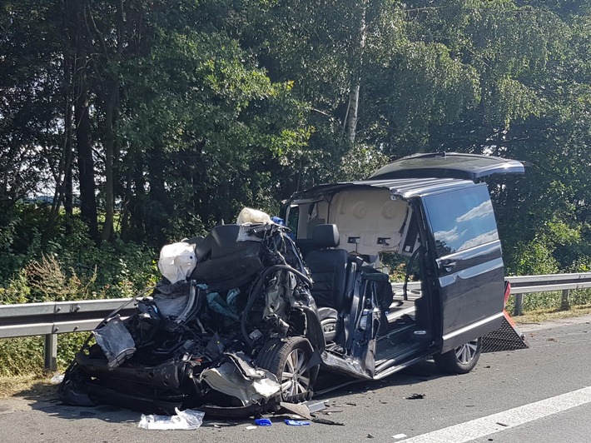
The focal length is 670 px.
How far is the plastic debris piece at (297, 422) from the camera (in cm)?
557.0
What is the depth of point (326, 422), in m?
5.637
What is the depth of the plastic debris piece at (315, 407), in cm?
607.0
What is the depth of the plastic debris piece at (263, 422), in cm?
552.3
